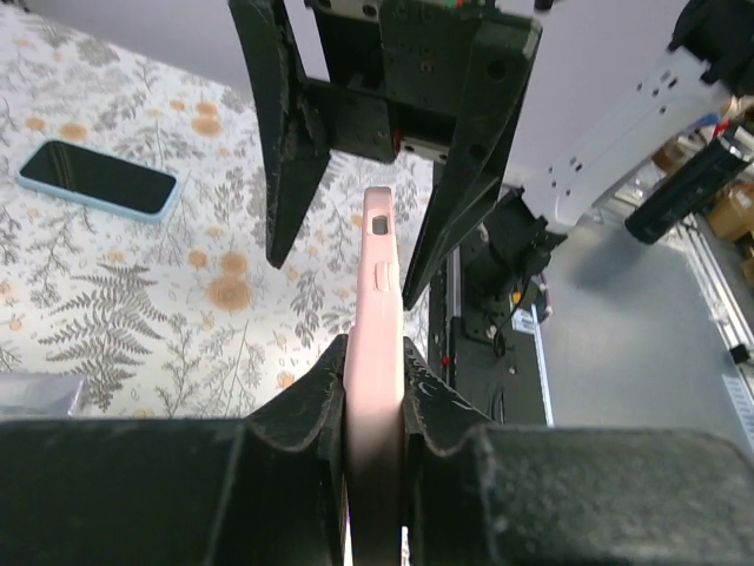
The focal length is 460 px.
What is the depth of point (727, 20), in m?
0.371
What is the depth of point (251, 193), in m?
0.594
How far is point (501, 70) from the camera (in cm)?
16.1
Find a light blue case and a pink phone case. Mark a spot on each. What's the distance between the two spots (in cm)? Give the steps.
Light blue case: pixel (25, 182), depth ≈ 48.4 cm
Pink phone case: pixel (372, 380), depth ≈ 10.0 cm
Difference across the image ≈ 39.8 cm
Depth difference = 48.4 - 10.0 = 38.4 cm
Distance = sqrt(difference across the image^2 + depth difference^2) = sqrt(39.8^2 + 38.4^2) = 55.3 cm
